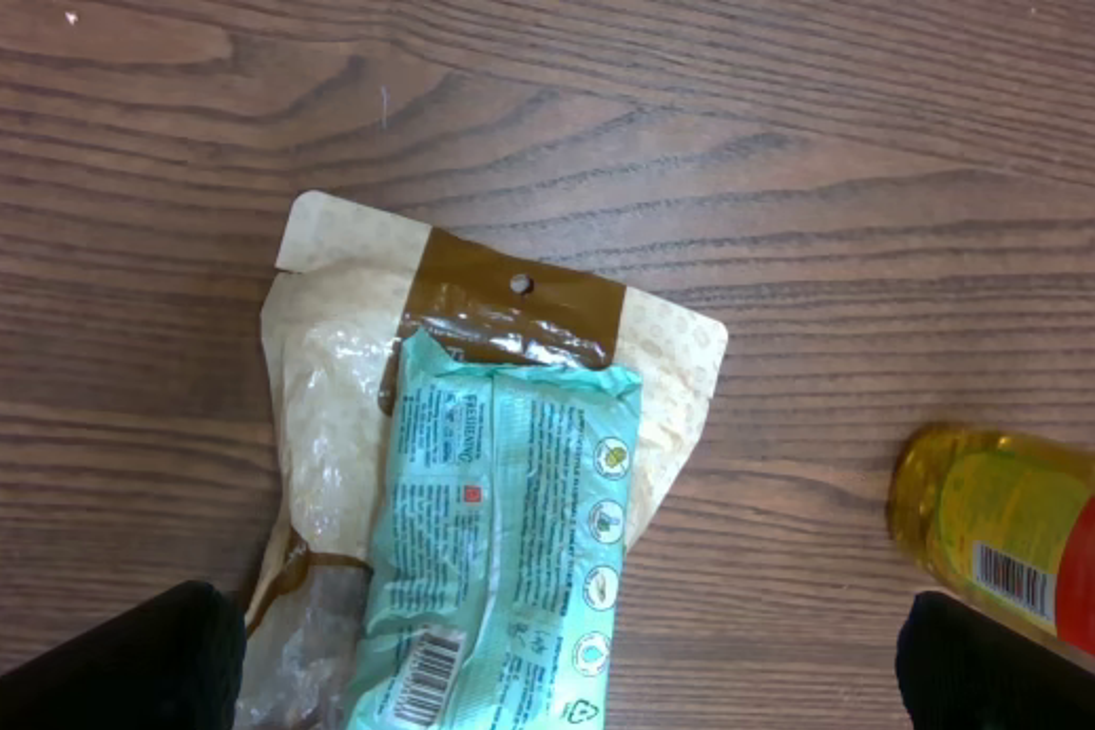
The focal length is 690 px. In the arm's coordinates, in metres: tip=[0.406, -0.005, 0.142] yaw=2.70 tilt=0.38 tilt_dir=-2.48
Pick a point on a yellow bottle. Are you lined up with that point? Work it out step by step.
Yellow bottle: pixel (1053, 539)
Where the gripper would land: (493, 452)
Gap right in the image ≈ 0.175 m
Gap up in the image ≈ -0.029 m
Image right, in the arm's axes = (cos(yaw), sin(yaw)) = (cos(2.70), sin(2.70)) = (-0.904, 0.427)
Image up, in the arm's axes = (-sin(yaw), cos(yaw)) = (-0.427, -0.904)
Move = gap right · image right + gap up · image up = 0.175 · (-0.904, 0.427) + (-0.029) · (-0.427, -0.904) = (-0.146, 0.101) m
Goal = tip + move = (0.406, -0.005) + (-0.146, 0.101) = (0.260, 0.096) m
Distance to move = √((-0.146)² + 0.101²) = 0.178 m
Lined up (within 0.02 m)? 0.178 ≥ 0.02, so no
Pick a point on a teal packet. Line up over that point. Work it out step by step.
Teal packet: pixel (477, 684)
Where the gripper would land: (493, 452)
Gap right in the image ≈ -0.005 m
Gap up in the image ≈ -0.067 m
Image right, in the arm's axes = (cos(yaw), sin(yaw)) = (cos(2.70), sin(2.70)) = (-0.904, 0.427)
Image up, in the arm's axes = (-sin(yaw), cos(yaw)) = (-0.427, -0.904)
Move = gap right · image right + gap up · image up = -0.005 · (-0.904, 0.427) + (-0.067) · (-0.427, -0.904) = (0.033, 0.058) m
Goal = tip + move = (0.406, -0.005) + (0.033, 0.058) = (0.439, 0.053) m
Distance to move = √(0.033² + 0.058²) = 0.067 m
Lined up before the move (within 0.02 m)? 0.067 ≥ 0.02, so no
